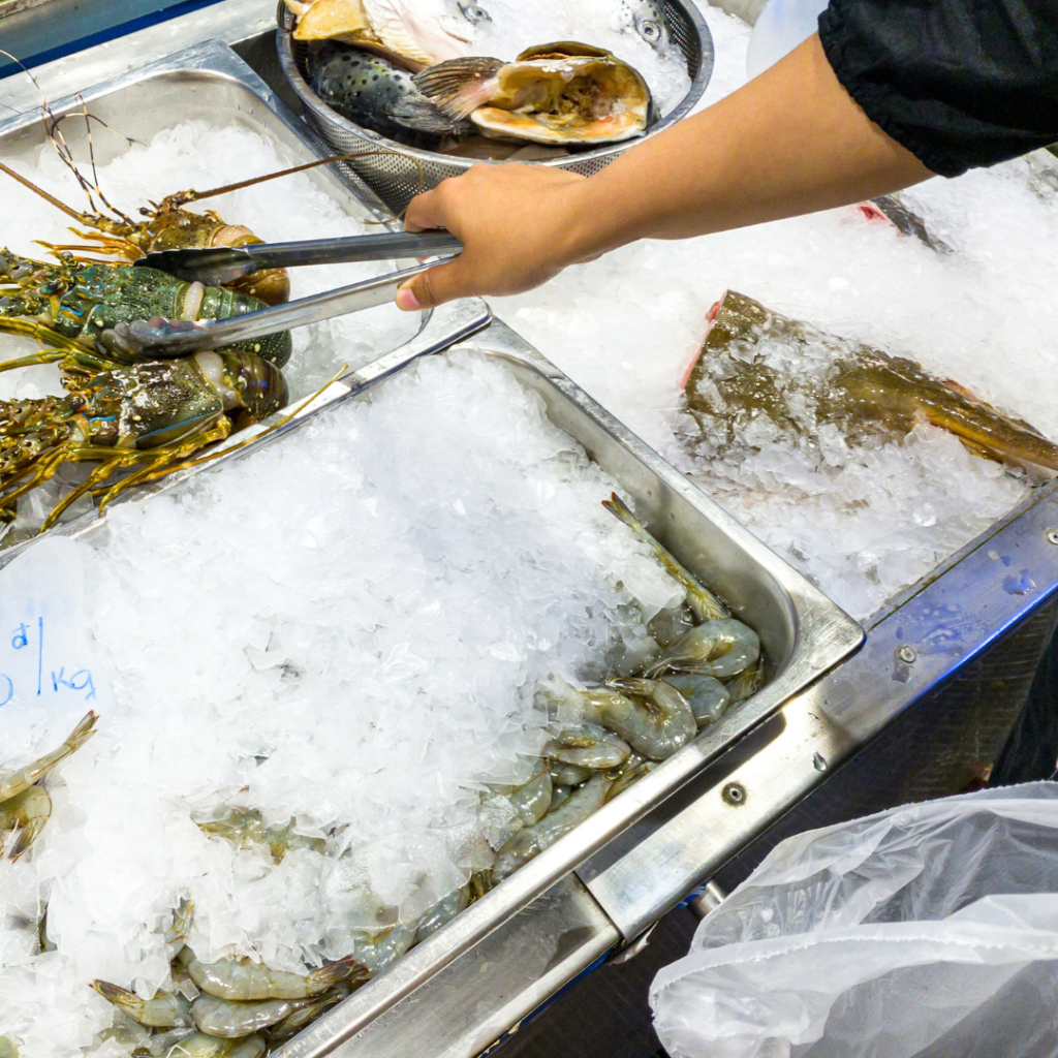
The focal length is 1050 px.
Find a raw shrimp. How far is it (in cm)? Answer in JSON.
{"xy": [265, 977], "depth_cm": 59.0}
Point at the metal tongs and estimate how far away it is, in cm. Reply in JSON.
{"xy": [277, 314], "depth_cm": 69.5}
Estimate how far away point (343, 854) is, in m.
0.625
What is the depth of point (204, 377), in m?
0.776
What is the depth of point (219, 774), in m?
0.630
